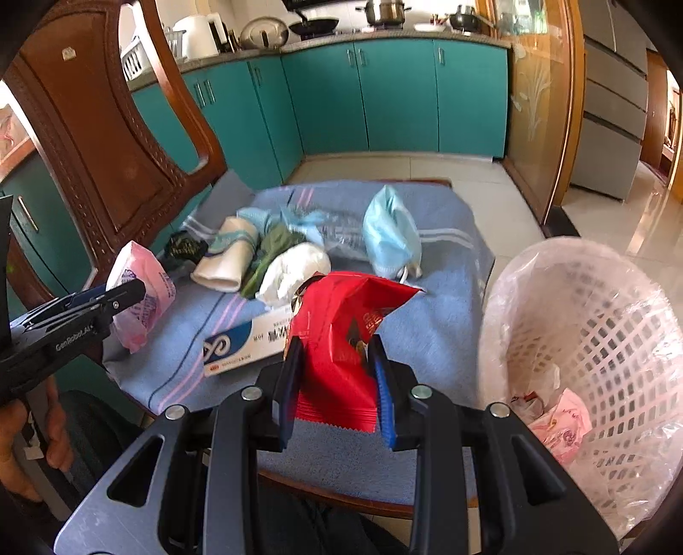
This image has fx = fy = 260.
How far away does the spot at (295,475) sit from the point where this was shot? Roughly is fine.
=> 141 millimetres
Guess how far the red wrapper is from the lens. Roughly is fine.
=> 103 millimetres
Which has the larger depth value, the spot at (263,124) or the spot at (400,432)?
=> the spot at (263,124)
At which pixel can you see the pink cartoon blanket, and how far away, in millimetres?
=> no pink cartoon blanket visible
